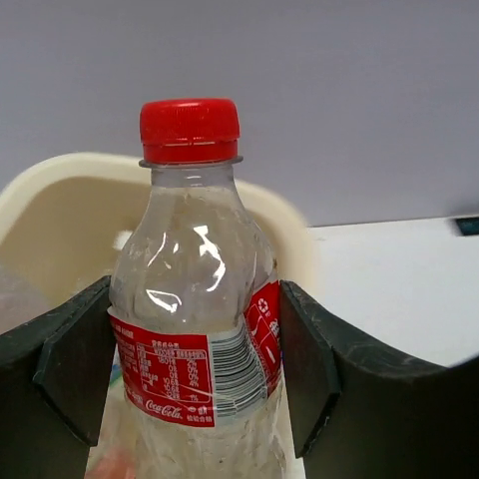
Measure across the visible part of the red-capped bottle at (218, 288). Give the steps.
Actual size ~ 5.0 cm
Edges: (111, 292), (278, 287)
Apparent size = sqrt((278 - 111)**2 + (292 - 287)**2) = 167 px
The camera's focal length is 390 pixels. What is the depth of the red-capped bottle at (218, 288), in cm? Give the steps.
Distance = focal length * actual size / apparent size = 390 * 5.0 / 167 = 11.7 cm
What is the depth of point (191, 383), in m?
0.107
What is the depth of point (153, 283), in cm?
10.9
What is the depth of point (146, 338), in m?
0.105
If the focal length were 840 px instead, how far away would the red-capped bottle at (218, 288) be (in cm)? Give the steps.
Distance = focal length * actual size / apparent size = 840 * 5.0 / 167 = 25.1 cm
